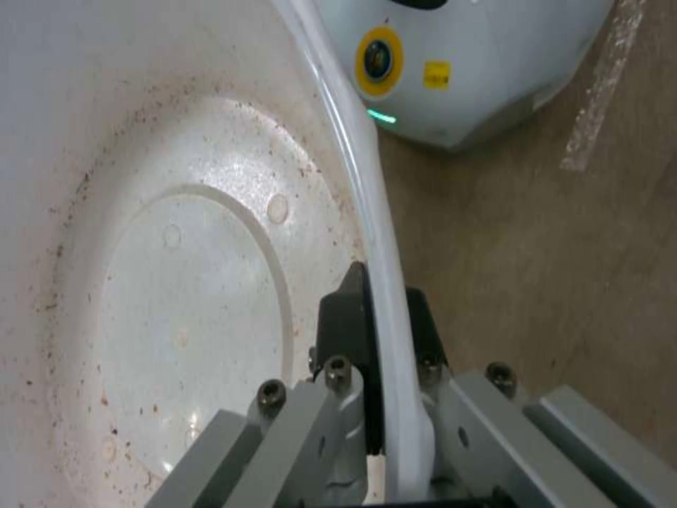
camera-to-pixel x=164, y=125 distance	8 in.
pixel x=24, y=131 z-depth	7 in.
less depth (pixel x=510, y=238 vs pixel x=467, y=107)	Pixel x=467, y=107.
